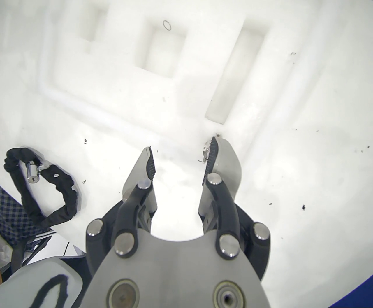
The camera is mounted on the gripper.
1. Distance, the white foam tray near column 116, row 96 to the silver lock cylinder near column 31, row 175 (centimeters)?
22.7 cm or so.
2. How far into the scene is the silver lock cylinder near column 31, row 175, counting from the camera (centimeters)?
Estimated at 23.7 cm.
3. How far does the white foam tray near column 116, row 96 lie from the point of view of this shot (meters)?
Its depth is about 0.187 m.
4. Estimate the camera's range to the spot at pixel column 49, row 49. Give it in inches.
7.6 in or so.
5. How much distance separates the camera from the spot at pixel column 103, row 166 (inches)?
Approximately 9.6 in.
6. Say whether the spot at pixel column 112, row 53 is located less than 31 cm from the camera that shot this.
yep
